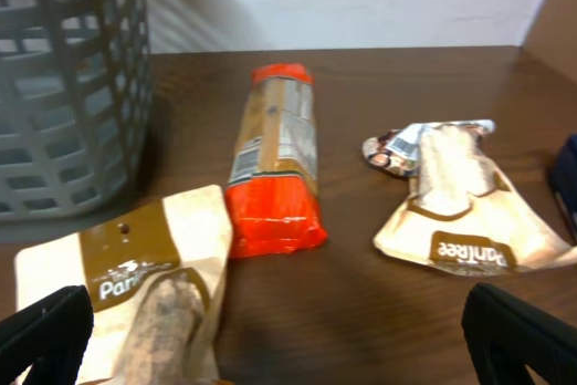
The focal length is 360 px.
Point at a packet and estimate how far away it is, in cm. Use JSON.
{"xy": [271, 190], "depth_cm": 28.7}
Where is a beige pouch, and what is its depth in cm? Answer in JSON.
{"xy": [464, 228], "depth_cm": 28.0}
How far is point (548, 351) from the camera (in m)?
0.066
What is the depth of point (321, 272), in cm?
27.5
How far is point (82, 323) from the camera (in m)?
0.091
